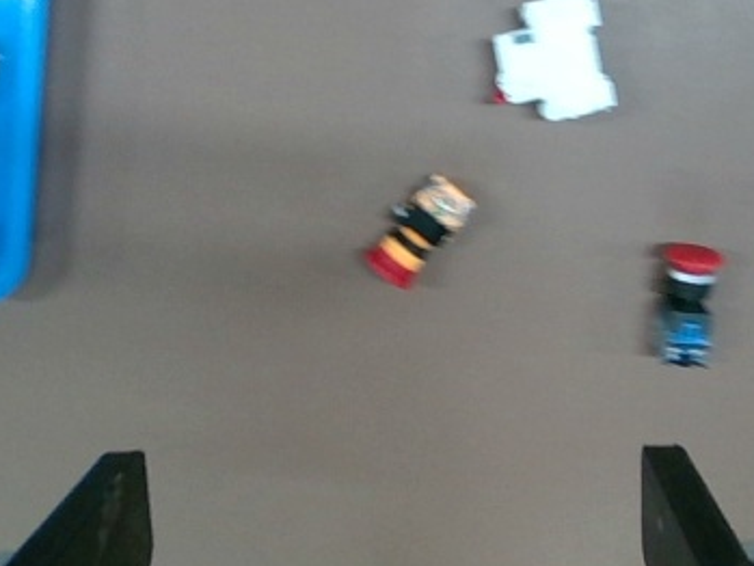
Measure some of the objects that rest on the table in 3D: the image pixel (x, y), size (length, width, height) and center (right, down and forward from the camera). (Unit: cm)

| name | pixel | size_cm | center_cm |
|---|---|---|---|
| small toy figure | [683, 327] | [7.8, 3.7, 3.5] | [20.8, 1.2, 56.2] |

